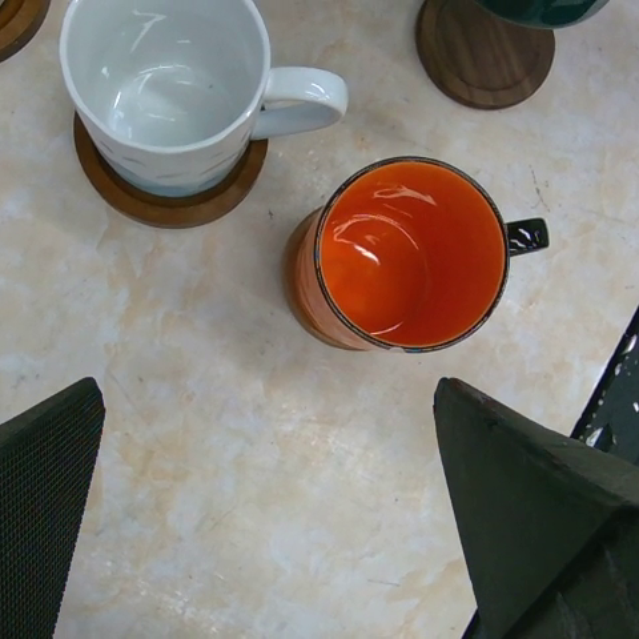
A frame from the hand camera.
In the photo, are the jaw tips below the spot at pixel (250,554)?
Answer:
No
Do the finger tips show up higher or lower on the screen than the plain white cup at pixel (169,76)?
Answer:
Lower
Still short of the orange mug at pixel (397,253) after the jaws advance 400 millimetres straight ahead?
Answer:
No
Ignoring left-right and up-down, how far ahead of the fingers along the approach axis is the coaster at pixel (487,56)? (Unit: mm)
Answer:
About 274 millimetres
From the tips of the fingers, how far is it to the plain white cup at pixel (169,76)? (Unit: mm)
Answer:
About 243 millimetres
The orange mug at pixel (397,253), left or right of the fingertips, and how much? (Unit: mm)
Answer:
76 millimetres right
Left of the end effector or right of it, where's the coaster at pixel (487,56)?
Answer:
Right
